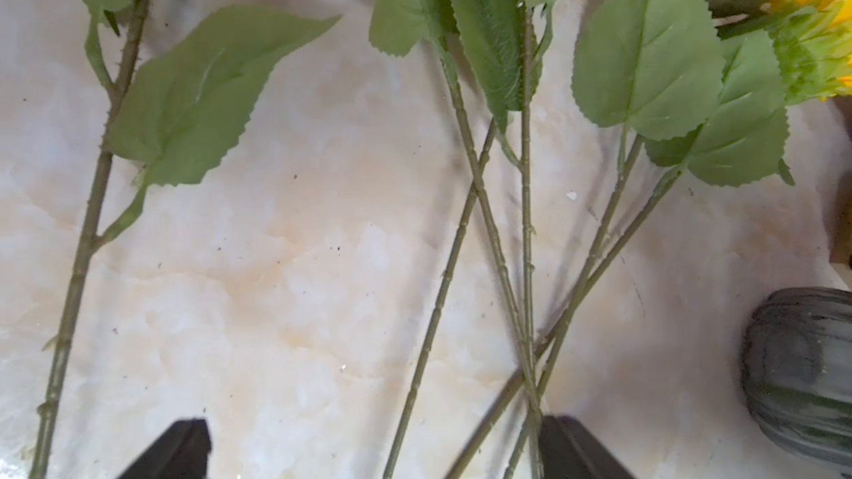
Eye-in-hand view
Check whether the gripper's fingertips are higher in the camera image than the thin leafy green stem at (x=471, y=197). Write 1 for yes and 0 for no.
0.
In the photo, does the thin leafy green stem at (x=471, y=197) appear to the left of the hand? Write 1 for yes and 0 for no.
0
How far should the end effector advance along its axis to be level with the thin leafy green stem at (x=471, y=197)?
Approximately 143 millimeters.
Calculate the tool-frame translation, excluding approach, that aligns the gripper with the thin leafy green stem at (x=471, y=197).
Right: 51 millimeters, down: 24 millimeters.
